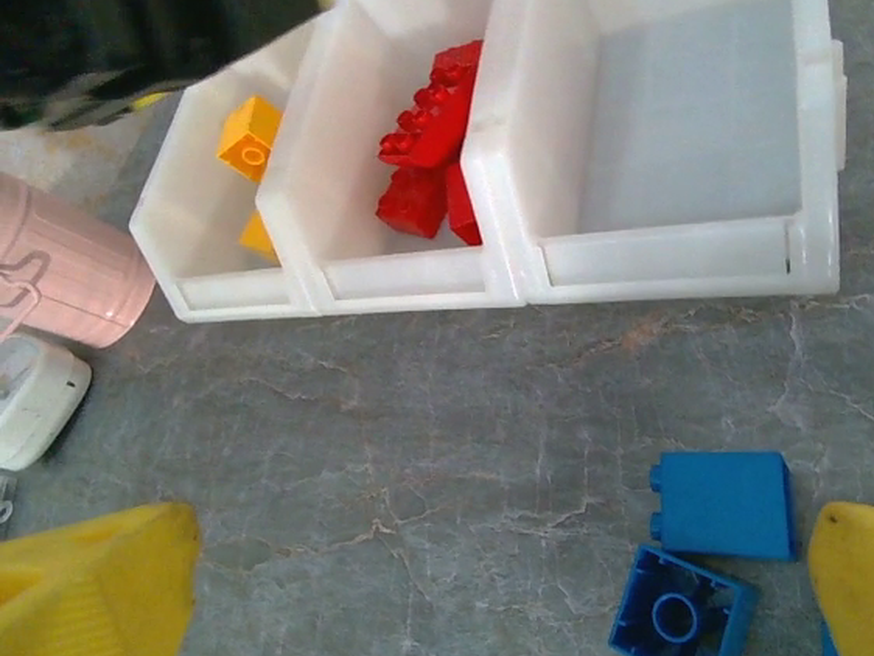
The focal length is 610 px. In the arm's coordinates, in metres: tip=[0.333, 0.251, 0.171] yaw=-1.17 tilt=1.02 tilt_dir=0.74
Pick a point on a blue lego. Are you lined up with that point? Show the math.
Blue lego: pixel (681, 621)
Where the gripper would land if lowered vertically: (692, 574)
Gap right in the picture ~ -0.005 m
Gap up in the picture ~ -0.013 m
Picture right, in the arm's axes = (cos(yaw), sin(yaw)) = (cos(-1.17), sin(-1.17)) = (0.390, -0.921)
Picture up, in the arm's axes = (-sin(yaw), cos(yaw)) = (0.921, 0.390)
Move = gap right * picture right + gap up * picture up = -0.005 * (0.390, -0.921) + (-0.013) * (0.921, 0.390) = (-0.014, 0.000) m
New position = tip + move = (0.333, 0.251) + (-0.014, 0.000) = (0.319, 0.251) m
Distance to move = sqrt((-0.014)**2 + 0.000**2) = 0.014 m
Lined up (within 0.02 m)? 0.014 < 0.02, so yes
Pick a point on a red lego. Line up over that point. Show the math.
Red lego: pixel (412, 204)
Where the gripper would land if lowered vertically: (692, 574)
Gap right in the picture ~ -0.124 m
Gap up in the picture ~ 0.187 m
Picture right, in the arm's axes = (cos(yaw), sin(yaw)) = (cos(-1.17), sin(-1.17)) = (0.390, -0.921)
Picture up, in the arm's axes = (-sin(yaw), cos(yaw)) = (0.921, 0.390)
Move = gap right * picture right + gap up * picture up = -0.124 * (0.390, -0.921) + 0.187 * (0.921, 0.390) = (0.124, 0.187) m
New position = tip + move = (0.333, 0.251) + (0.124, 0.187) = (0.457, 0.438) m
Distance to move = sqrt(0.124**2 + 0.187**2) = 0.224 m
Already lined up (within 0.02 m)? 0.224 >= 0.02, so no
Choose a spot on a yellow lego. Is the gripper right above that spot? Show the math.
Yellow lego: pixel (251, 126)
Where the gripper would land if lowered vertically: (692, 574)
Gap right in the picture ~ -0.224 m
Gap up in the picture ~ 0.257 m
Picture right, in the arm's axes = (cos(yaw), sin(yaw)) = (cos(-1.17), sin(-1.17)) = (0.390, -0.921)
Picture up, in the arm's axes = (-sin(yaw), cos(yaw)) = (0.921, 0.390)
Move = gap right * picture right + gap up * picture up = -0.224 * (0.390, -0.921) + 0.257 * (0.921, 0.390) = (0.149, 0.307) m
New position = tip + move = (0.333, 0.251) + (0.149, 0.307) = (0.482, 0.558) m
Distance to move = sqrt(0.149**2 + 0.307**2) = 0.341 m
Lined up (within 0.02 m)? 0.341 >= 0.02, so no
